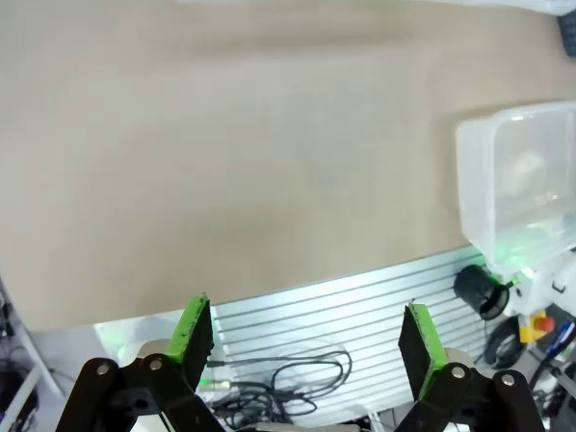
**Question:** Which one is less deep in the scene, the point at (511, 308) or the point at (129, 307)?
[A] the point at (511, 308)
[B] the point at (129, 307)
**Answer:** [B] the point at (129, 307)

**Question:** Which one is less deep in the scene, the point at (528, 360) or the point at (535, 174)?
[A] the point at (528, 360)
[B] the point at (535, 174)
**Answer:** [B] the point at (535, 174)

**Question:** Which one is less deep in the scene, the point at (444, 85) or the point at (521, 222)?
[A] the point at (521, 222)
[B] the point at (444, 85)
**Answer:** [B] the point at (444, 85)

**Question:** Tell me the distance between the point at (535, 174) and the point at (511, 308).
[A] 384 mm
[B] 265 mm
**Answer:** [A] 384 mm

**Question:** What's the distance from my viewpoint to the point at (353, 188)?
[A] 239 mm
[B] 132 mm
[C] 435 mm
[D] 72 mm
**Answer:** [C] 435 mm

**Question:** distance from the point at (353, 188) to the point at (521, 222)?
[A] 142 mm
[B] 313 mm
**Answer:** [B] 313 mm

